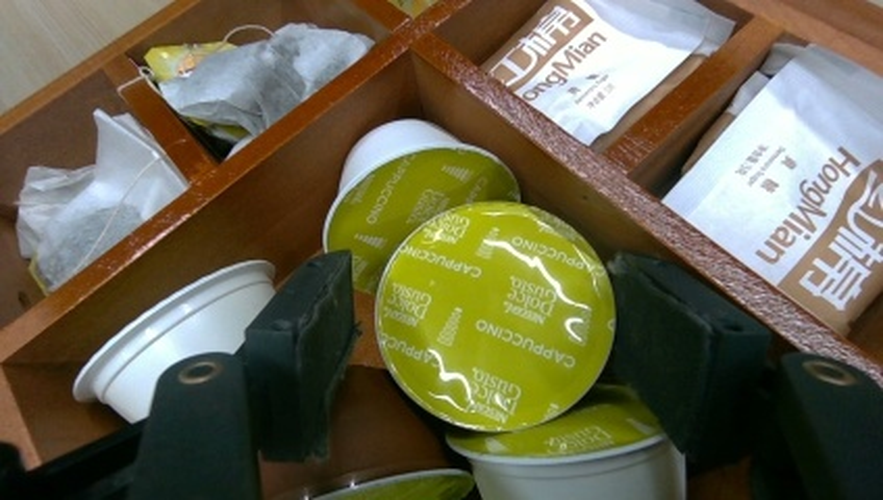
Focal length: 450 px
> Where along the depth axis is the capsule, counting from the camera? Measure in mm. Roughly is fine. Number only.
98
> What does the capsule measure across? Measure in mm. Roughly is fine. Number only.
48
